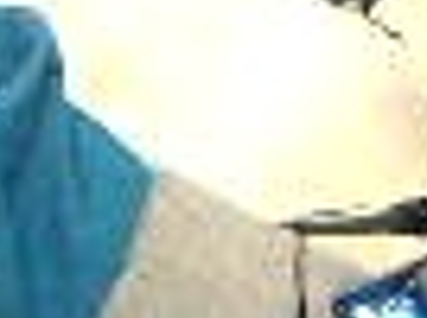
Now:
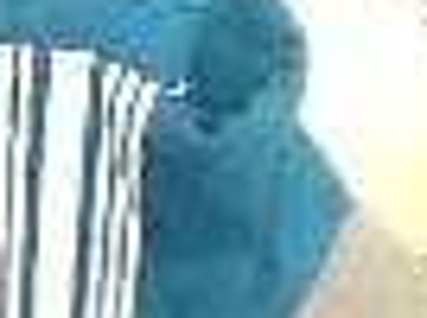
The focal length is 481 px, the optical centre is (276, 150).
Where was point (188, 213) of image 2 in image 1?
out of view
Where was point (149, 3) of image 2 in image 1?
out of view
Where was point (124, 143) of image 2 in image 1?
out of view
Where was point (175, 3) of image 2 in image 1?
out of view
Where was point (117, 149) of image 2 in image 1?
out of view
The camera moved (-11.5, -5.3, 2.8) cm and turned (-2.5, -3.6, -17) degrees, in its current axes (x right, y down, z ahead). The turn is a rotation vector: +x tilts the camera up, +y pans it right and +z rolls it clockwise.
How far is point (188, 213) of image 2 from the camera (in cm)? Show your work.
In image 1: out of view, so can't triangulate
Depth ≈ 19.1 cm
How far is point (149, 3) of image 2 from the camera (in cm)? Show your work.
In image 1: out of view, so can't triangulate
Depth ≈ 23.5 cm
